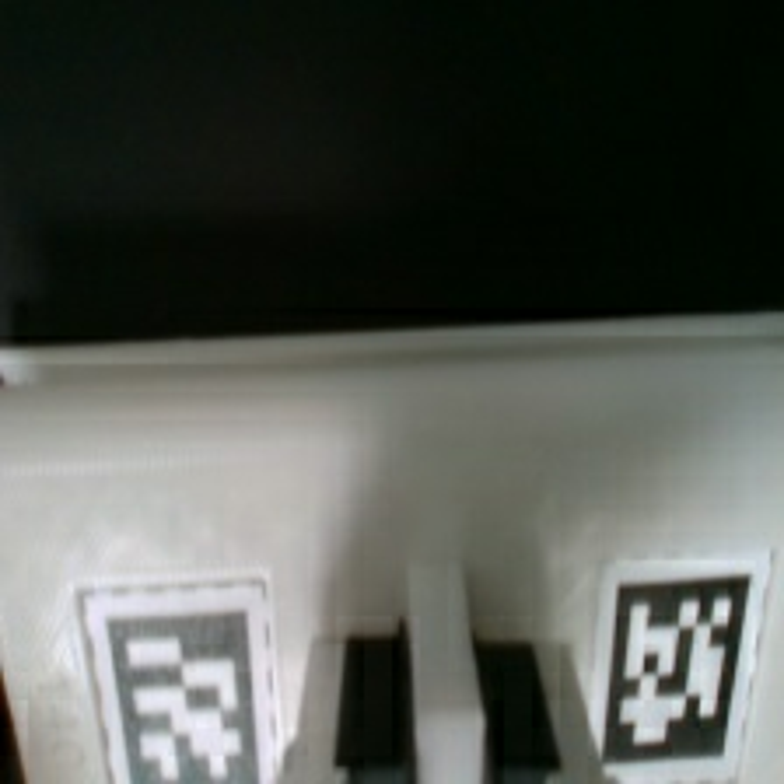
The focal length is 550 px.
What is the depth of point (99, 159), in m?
0.095
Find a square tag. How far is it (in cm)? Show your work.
Position in the image: (183, 673)
Edge pixels: (97, 688), (275, 679)
Span in the image = √((275 - 97)² + (688 - 679)²) = 178 px
Actual span ≈ 2.6 cm
Distance = focal length × actual span / span in the image = 550 × 2.6 / 178 = 8.0 cm
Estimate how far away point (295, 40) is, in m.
0.092
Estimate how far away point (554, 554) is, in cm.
7.8
